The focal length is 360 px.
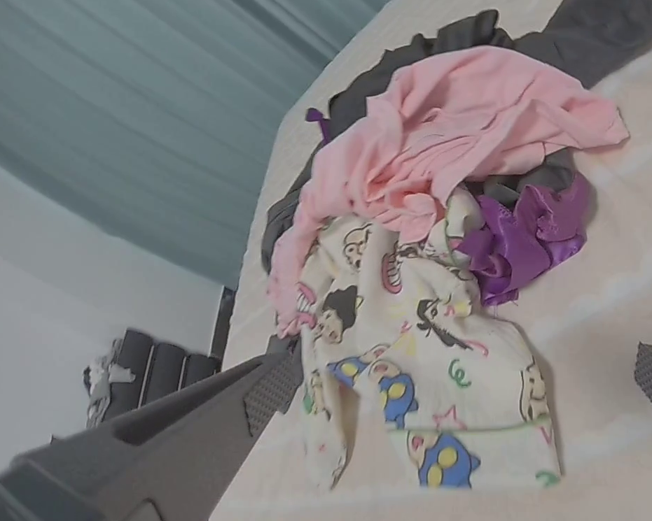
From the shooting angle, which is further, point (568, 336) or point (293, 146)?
point (293, 146)

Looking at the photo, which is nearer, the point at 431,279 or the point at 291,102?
the point at 431,279

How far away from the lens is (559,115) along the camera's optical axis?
0.187 metres

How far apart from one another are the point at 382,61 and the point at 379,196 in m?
0.200

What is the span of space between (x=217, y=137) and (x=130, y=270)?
96.7cm

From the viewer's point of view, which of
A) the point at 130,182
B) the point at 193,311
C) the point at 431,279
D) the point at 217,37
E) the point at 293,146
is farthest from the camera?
the point at 193,311

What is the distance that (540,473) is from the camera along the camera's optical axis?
0.176 meters

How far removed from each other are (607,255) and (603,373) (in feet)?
0.238

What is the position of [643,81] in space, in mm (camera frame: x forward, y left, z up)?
(173, -228, 126)

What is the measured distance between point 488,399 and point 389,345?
0.292ft

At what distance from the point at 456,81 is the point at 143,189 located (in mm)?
1978

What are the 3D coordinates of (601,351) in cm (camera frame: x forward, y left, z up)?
(16.7, -14.8, -6.0)

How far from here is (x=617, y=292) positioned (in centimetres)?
16.6

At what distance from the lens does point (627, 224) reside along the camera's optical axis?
16.9 cm

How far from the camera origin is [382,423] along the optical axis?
30.7 centimetres

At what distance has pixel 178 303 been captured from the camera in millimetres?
2205

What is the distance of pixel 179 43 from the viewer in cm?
132.5

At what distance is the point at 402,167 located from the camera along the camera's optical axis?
28.0 centimetres

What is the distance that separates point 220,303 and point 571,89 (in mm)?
2361

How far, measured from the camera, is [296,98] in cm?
148.6

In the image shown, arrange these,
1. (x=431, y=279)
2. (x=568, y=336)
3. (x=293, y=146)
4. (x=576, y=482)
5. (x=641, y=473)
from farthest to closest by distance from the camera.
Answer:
(x=293, y=146) > (x=431, y=279) > (x=568, y=336) > (x=576, y=482) > (x=641, y=473)

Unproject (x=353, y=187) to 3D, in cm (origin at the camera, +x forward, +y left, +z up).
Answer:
(29.2, -2.1, 5.8)

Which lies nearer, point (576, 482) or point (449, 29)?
point (576, 482)
